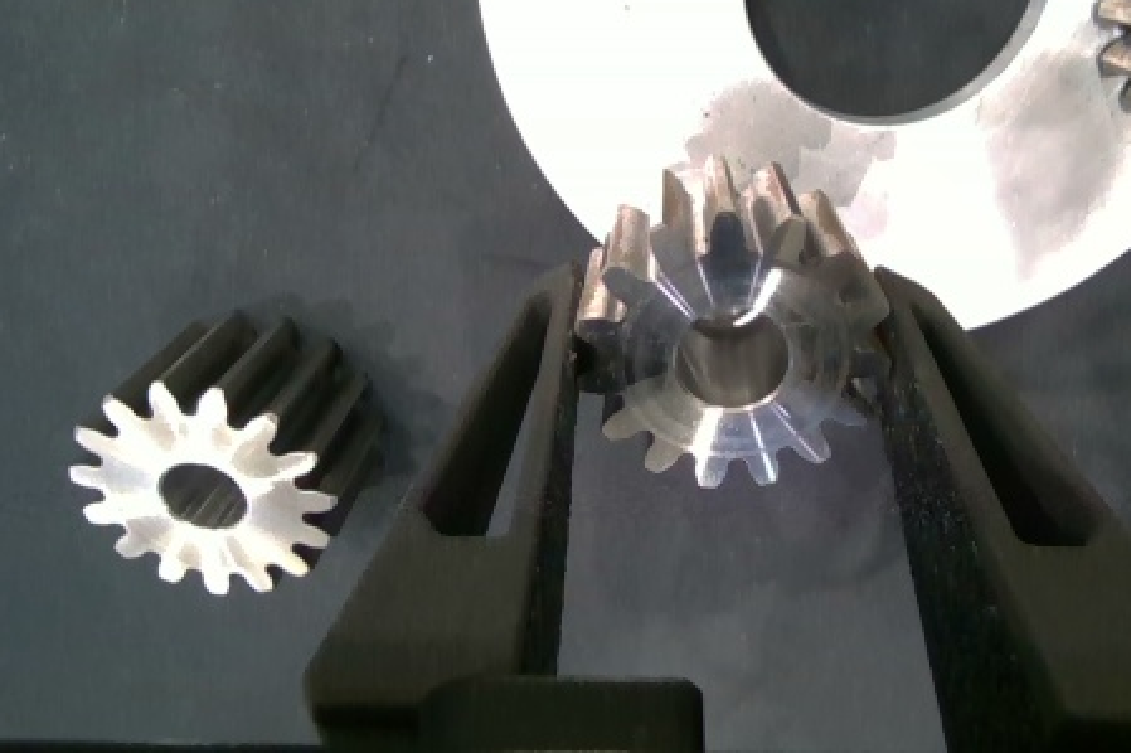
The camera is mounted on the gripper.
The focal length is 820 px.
Check whether the width of the shiny toothed smaller gear at (233, 436) is under 7 cm. True or false? -> True
How far away from the viewer does the shiny toothed smaller gear at (233, 436) sit, in cm? A rough figure will do. -> 15 cm
